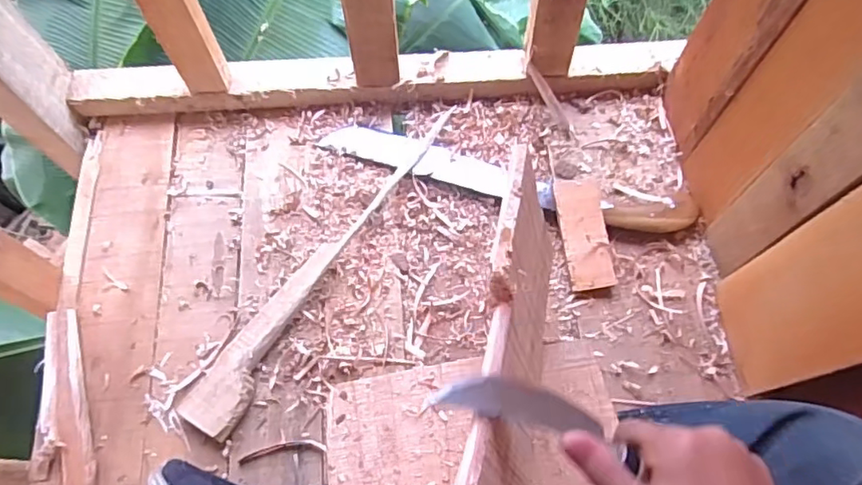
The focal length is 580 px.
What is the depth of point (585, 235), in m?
0.61
